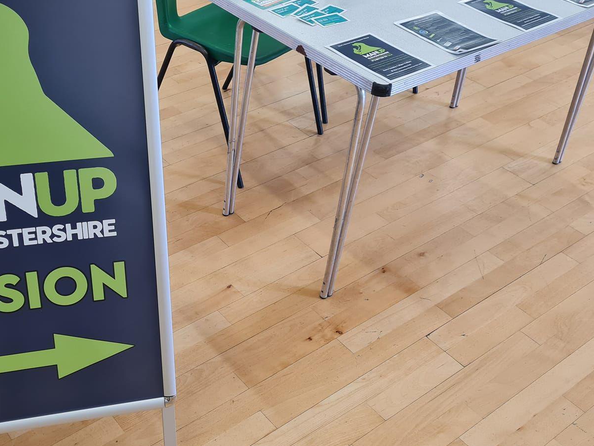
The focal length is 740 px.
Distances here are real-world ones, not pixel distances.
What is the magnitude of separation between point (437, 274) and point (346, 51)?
2.85ft

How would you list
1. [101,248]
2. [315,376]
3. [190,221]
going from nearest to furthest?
[101,248], [315,376], [190,221]

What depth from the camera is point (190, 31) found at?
263cm

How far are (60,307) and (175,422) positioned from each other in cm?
58

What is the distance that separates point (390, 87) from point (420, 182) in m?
1.09

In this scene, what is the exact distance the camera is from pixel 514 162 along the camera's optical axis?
9.94 ft

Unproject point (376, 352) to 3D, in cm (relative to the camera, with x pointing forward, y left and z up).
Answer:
(219, -23, -37)

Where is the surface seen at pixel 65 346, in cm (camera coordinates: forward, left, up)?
(146, 46, -25)

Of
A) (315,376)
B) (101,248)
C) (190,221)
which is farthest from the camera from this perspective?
(190,221)

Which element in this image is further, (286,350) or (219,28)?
(219,28)

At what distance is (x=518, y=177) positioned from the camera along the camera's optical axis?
295cm

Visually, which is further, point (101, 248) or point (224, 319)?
point (224, 319)

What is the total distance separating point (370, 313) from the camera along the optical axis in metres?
2.31

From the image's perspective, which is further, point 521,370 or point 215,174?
point 215,174

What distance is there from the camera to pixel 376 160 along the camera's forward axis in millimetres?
2952

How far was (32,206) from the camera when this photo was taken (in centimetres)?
129

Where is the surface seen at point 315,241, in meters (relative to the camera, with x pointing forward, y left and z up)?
(2.54, -0.06, -0.06)

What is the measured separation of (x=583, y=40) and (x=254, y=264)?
2.52m

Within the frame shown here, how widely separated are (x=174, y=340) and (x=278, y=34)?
3.05 ft

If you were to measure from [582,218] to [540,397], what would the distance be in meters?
0.91

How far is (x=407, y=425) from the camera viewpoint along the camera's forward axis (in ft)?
6.54

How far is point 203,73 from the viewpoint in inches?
135

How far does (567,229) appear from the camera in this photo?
272 centimetres
